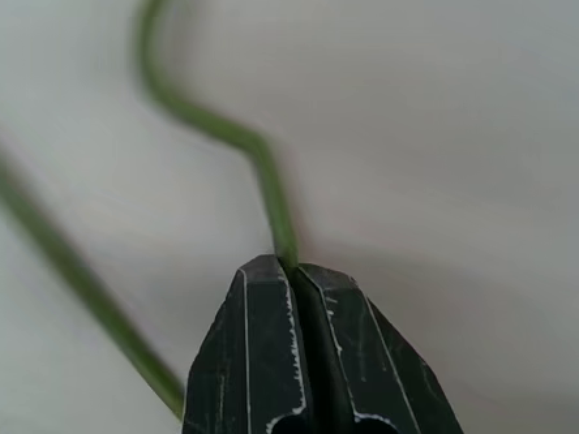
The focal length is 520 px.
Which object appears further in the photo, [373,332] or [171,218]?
[171,218]

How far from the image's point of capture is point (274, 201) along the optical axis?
112 millimetres

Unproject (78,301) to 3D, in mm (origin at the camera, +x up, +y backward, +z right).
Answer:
(-19, -111, -47)

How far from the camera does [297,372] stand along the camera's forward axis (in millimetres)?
62

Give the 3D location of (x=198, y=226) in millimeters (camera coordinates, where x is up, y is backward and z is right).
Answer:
(-2, -112, -20)

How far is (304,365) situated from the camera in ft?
0.208

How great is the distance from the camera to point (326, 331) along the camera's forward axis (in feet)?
0.225

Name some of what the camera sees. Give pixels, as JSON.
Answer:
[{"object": "wire hanger", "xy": [277, 214]}]

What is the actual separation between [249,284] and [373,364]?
2.1 cm

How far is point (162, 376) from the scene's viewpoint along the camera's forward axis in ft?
0.361

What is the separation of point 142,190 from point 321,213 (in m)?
0.040

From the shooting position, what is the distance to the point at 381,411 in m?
0.059

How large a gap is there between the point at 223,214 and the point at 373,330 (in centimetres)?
5.2

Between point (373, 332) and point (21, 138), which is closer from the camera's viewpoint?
point (373, 332)

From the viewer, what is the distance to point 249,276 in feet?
0.256

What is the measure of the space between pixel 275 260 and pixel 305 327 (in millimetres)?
17

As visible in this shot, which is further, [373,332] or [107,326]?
[107,326]

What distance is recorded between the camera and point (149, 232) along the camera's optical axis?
11.2cm
